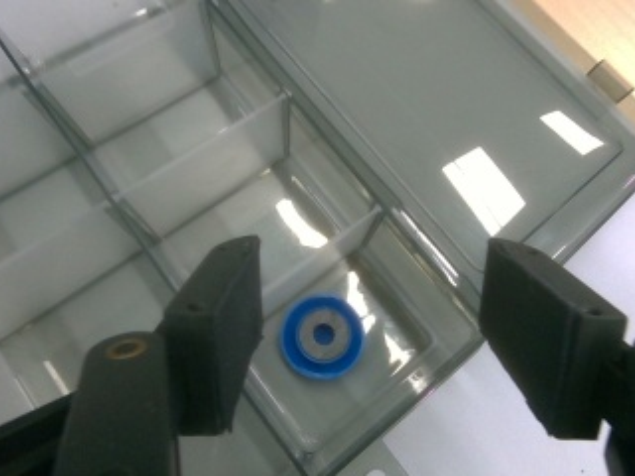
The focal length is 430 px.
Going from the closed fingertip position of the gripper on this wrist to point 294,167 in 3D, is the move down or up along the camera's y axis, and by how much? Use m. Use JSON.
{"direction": "up", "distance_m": 0.035}

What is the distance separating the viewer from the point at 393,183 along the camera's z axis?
17.5cm

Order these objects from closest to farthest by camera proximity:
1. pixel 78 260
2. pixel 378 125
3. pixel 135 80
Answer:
pixel 78 260 < pixel 135 80 < pixel 378 125

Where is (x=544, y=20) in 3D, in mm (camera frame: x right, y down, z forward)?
(109, -105, 202)

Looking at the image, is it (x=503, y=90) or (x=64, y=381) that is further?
(x=503, y=90)

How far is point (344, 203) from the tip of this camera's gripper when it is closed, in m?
0.064

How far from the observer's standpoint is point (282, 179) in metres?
0.174

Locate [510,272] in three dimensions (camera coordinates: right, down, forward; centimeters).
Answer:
(3.9, 0.7, 8.6)

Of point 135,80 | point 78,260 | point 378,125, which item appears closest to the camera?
point 78,260

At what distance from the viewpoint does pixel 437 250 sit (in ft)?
0.552

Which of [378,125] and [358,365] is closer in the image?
[358,365]

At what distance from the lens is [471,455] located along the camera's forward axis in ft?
0.493

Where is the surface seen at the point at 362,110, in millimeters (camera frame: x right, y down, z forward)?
(19, -55, 184)

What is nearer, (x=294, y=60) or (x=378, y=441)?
(x=378, y=441)

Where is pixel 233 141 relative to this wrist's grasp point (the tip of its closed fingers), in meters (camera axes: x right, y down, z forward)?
(-0.040, -0.038, 0.028)

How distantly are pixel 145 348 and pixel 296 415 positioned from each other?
9.9 cm

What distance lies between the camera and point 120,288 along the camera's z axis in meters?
0.158

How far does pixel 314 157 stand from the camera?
6.96 inches

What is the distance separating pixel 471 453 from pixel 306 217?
0.105 meters

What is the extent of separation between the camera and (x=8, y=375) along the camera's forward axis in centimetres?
14.8

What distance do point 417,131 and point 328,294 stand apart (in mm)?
80

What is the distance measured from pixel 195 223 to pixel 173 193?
2.6cm

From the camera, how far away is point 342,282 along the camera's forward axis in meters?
0.163

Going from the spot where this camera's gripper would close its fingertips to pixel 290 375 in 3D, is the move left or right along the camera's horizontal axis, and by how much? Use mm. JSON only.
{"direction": "left", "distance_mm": 22}

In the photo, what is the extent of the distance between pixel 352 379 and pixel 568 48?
0.181m

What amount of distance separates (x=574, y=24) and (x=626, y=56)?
0.109ft

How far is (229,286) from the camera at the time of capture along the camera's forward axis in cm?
7.4
